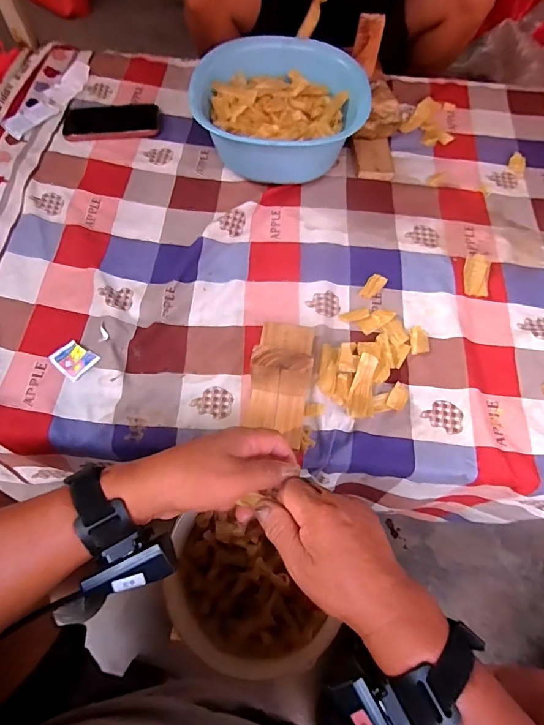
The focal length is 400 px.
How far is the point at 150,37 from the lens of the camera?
1519 mm

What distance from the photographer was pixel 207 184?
2.180ft

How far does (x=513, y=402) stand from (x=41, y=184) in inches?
30.25

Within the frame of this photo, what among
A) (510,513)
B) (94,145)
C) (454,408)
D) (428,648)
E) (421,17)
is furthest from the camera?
(421,17)

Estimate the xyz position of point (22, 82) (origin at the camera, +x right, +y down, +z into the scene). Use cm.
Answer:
(-44.9, -50.4, 72.7)

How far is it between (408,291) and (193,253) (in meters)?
0.317

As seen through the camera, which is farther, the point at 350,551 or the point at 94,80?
the point at 94,80

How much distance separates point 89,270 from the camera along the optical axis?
57.8 centimetres

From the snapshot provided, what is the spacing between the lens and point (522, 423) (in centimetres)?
50.4

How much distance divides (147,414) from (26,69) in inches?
27.82

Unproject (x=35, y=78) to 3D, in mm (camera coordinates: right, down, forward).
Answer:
(-433, -519, 739)

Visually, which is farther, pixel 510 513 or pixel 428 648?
pixel 510 513

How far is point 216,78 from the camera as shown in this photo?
0.637 meters

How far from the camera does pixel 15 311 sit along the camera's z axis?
54.5cm

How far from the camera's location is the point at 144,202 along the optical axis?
2.113 ft

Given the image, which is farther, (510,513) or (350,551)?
(510,513)

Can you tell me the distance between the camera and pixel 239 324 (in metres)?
0.558

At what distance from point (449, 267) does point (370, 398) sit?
0.251m

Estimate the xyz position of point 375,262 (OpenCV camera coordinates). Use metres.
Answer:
(0.155, -0.149, 0.604)

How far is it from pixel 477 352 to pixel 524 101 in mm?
557

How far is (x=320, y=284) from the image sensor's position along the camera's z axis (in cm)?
58.1

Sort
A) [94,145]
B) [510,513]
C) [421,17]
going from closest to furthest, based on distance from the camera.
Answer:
[510,513] → [94,145] → [421,17]

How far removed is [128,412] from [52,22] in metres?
1.643
